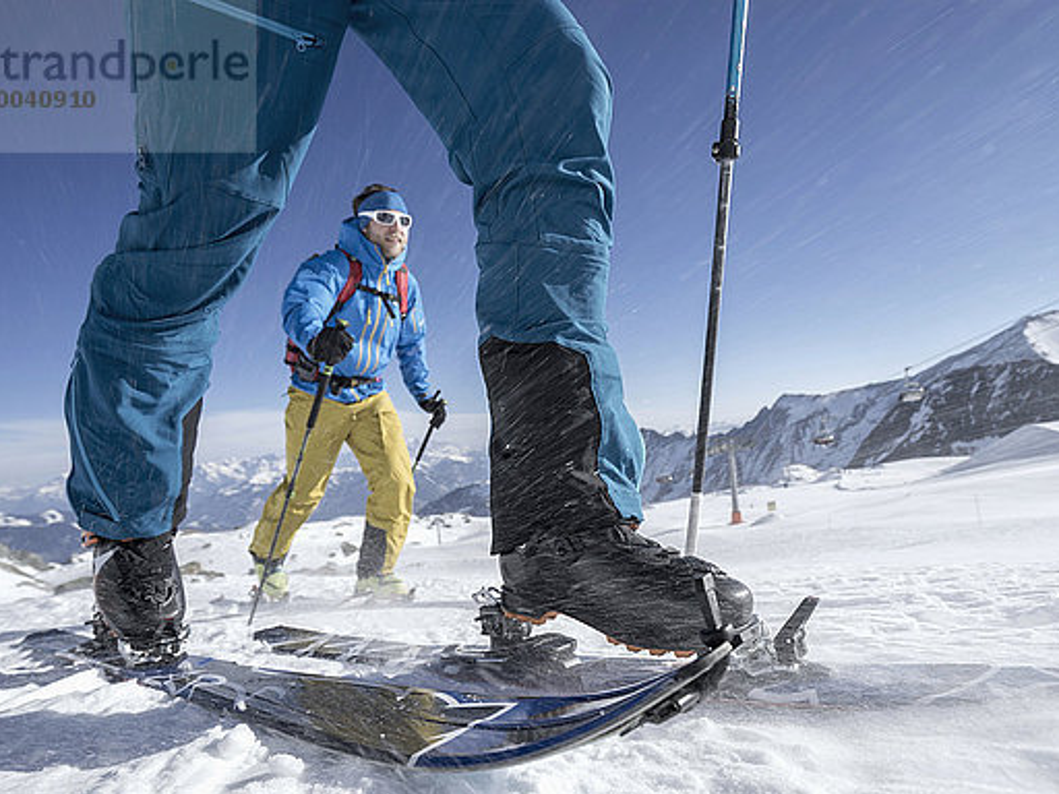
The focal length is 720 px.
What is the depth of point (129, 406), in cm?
114.8
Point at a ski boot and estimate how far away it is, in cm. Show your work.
Position in the image: (623, 590)
Edges: (501, 567), (753, 615)
Size in the image = √((753 - 501)² + (615 - 567)²) = 257 px
Real size ≈ 35.6 cm
Depth = focal length · real size / size in the image = 720 · 35.6 / 257 = 99.7 cm
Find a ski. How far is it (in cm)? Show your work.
Position in the image: (420, 704)
Edges: (23, 642), (693, 704)
Size in the image = √((693 - 23)² + (704 - 642)²) = 673 px
Real size ≈ 96.8 cm
Depth = focal length · real size / size in the image = 720 · 96.8 / 673 = 103.6 cm
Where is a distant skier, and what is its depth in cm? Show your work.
Position in the image: (354, 391)
Edges: (358, 590), (375, 185)
Size in the image = √((375 - 358)² + (590 - 185)²) = 405 px
Real size ≈ 162.3 cm
Depth = focal length · real size / size in the image = 720 · 162.3 / 405 = 288.5 cm
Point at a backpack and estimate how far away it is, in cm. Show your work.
Position in the image: (342, 298)
Edges: (290, 367), (404, 265)
Size in the image = √((404 - 290)² + (367 - 265)²) = 153 px
Real size ≈ 56.2 cm
Depth = focal length · real size / size in the image = 720 · 56.2 / 153 = 264.5 cm
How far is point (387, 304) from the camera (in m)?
2.928
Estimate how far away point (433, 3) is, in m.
1.057
